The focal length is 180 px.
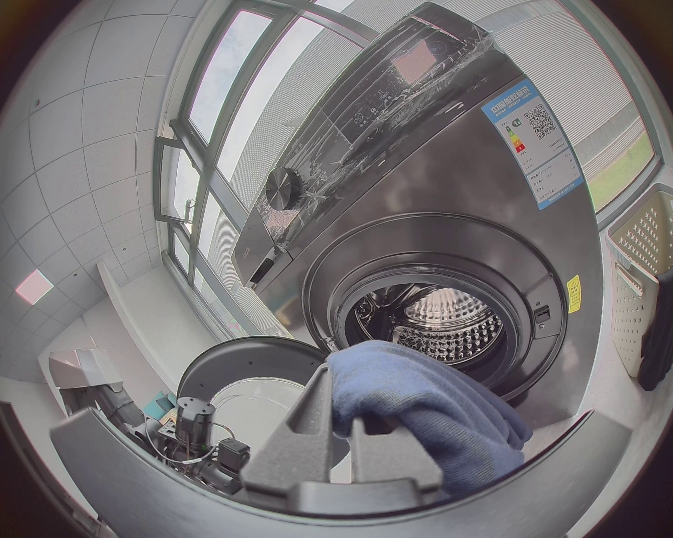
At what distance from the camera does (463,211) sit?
151mm

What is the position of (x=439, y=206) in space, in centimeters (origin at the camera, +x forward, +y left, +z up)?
(16.1, -10.1, 6.1)

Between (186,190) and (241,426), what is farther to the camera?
(186,190)

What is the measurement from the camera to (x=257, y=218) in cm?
29.4

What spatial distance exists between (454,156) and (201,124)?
222.5cm

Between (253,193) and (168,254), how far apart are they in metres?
3.44

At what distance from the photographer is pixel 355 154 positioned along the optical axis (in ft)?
0.54

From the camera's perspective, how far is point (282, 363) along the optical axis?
33.7cm

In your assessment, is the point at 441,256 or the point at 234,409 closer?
the point at 441,256

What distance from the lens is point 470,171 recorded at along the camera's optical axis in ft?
0.43

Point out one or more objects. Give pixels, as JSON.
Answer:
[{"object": "dark garment", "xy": [659, 335]}]

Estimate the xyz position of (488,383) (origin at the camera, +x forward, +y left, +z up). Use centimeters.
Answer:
(22.7, -26.6, -20.3)

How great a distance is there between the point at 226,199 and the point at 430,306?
1.62m

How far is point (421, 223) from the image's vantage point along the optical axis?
0.18 meters

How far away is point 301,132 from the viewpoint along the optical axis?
18.8cm

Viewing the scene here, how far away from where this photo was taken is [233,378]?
0.31 m

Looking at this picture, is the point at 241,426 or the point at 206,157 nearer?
the point at 241,426

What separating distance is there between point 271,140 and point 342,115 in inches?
47.59
